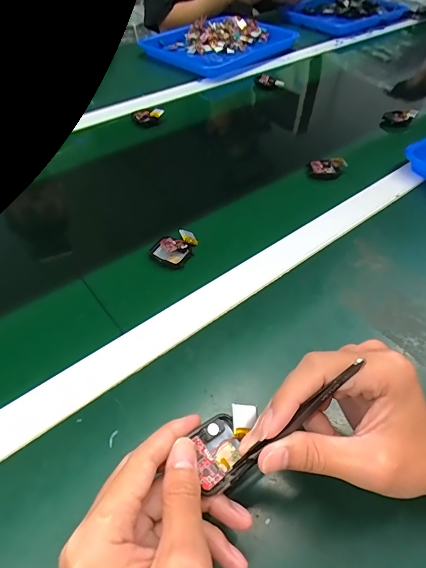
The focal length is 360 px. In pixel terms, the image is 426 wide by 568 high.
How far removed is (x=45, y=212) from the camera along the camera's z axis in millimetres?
1064

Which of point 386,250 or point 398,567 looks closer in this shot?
point 398,567

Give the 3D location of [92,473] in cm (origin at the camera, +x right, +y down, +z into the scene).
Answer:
(-9.1, 14.4, 27.0)

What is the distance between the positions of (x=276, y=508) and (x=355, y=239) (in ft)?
1.01

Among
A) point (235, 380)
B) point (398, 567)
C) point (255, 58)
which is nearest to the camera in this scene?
point (398, 567)

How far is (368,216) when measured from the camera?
46.9 cm

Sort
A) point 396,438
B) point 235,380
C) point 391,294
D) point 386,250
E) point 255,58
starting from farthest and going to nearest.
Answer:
point 255,58, point 386,250, point 391,294, point 235,380, point 396,438

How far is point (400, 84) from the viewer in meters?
1.31

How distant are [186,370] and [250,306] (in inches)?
3.80

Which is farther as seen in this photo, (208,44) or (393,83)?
(393,83)

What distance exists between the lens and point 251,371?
328 millimetres

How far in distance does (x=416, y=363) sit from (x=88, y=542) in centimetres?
30.6

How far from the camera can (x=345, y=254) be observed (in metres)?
0.42

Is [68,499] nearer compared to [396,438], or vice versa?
[396,438]

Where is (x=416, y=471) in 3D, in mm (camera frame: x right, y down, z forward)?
(114, 105, 200)

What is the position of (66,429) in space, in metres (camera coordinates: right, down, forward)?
(-0.118, 0.118, 0.289)

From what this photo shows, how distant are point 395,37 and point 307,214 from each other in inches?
32.55

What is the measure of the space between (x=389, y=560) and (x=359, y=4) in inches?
50.87

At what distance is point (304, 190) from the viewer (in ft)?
1.81

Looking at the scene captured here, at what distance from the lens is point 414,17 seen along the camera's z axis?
3.293ft

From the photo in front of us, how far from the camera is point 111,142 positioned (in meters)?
0.69

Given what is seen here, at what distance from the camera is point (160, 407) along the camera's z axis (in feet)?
0.99

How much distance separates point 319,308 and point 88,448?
25.1cm
